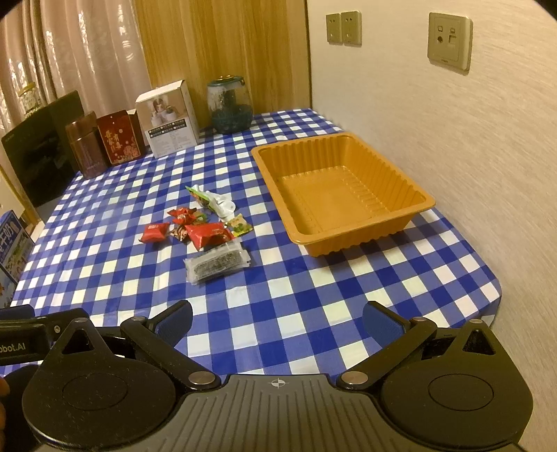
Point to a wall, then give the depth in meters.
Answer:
(452, 139), 0.310 meters

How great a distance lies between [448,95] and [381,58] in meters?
0.19

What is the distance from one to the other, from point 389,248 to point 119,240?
45.8 centimetres

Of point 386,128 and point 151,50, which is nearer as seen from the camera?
point 386,128

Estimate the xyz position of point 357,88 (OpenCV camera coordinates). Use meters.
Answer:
(0.187, -0.361, 0.520)

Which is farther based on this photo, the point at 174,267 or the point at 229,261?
the point at 174,267

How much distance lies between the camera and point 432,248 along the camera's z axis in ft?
1.09

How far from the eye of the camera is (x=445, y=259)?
315mm

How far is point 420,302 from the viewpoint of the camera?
27.7 centimetres

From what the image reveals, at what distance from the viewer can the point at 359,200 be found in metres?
0.43

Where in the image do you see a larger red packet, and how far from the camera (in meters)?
(208, 235), 0.359 meters

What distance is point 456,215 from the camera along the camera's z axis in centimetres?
35.1

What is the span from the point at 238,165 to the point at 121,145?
390mm

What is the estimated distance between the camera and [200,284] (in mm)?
333

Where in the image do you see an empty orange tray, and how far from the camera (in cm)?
[343, 194], 44.2 cm

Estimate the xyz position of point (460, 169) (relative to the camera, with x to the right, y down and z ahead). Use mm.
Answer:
(278, -108, 315)

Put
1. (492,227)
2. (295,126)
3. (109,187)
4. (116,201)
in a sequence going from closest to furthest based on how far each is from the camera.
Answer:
(492,227), (116,201), (109,187), (295,126)

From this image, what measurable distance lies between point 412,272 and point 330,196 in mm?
197

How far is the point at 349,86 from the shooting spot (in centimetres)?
54.6

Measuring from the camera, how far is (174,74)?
0.61 meters
